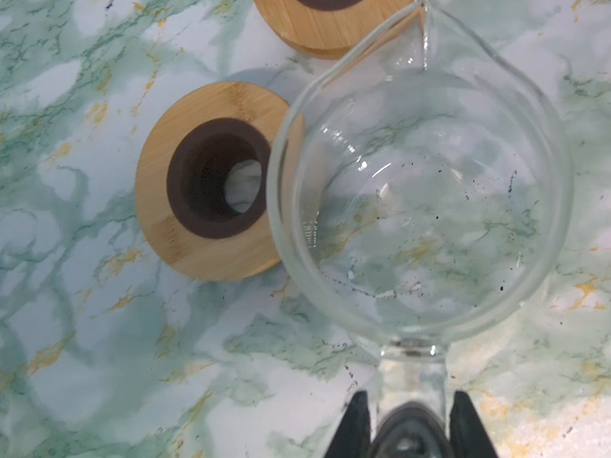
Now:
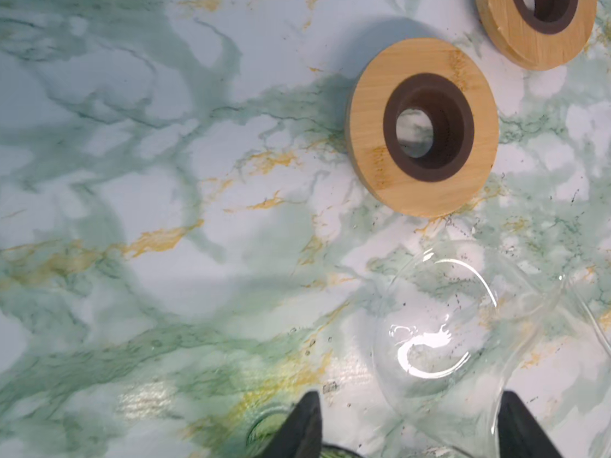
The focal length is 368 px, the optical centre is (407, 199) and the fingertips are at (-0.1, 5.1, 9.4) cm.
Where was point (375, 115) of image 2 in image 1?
[158, 188]
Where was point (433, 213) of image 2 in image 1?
[244, 271]
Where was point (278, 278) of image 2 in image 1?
[139, 374]
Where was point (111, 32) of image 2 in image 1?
[10, 201]
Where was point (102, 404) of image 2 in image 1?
out of view
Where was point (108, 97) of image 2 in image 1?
[10, 249]
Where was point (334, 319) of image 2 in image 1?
[198, 413]
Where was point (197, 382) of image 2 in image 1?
out of view
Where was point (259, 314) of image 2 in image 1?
[127, 415]
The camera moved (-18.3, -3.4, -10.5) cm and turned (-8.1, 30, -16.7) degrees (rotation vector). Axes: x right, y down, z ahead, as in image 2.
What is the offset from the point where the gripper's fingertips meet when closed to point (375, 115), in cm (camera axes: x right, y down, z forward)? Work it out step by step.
Match in image 1: (158, 188)
Lens distortion: small
Without the rotation = (158, 188) rotated by (8.1, -30, 16.7) degrees = (-330, -87)
Disparity in x = -330 - 375 = -705 px
Pixels from centre = -330 - 407 = -737 px
Depth = (focal length * move right - pixels from centre * move ahead) / disparity = (368 * (-18.3) - (-737) * (-10.5)) / (-705) = (-6734.4 - 7738.5) / (-705) = -14472.9 / (-705) = 20.5 cm
Right of the camera: about -1.8 cm
Down from the camera: about -4.4 cm
Offset = (right, down, depth) - fingertips = (-1.8, -4.4, 20.5) - (-0.1, 5.1, 9.4) = (-1.7, -9.5, 11.1) cm
Between the fingers? no
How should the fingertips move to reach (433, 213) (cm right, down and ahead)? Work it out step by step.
Match in image 1: (244, 271)
Lens distortion: small
Without the rotation = (244, 271) rotated by (8.1, -30, 16.7) degrees = (-107, 127)
Disparity in x = -107 - 433 = -540 px
Pixels from centre = -107 - 407 = -514 px
Depth = (focal length * move right - pixels from centre * move ahead) / disparity = (368 * (-18.3) - (-514) * (-10.5)) / (-540) = (-6734.4 - 5397) / (-540) = -12131.4 / (-540) = 22.5 cm
Right of the camera = (x - centre x) * depth / focal length = (433 - 407) * 22.5 / 368 = 1.6 cm
Down from the camera = (y - centre y) * depth / focal length = (213 - 199) * 22.5 / 368 = 0.9 cm
Offset = (right, down, depth) - fingertips = (1.6, 0.9, 22.5) - (-0.1, 5.1, 9.4) = (1.7, -4.2, 13.1) cm
Between the fingers? no
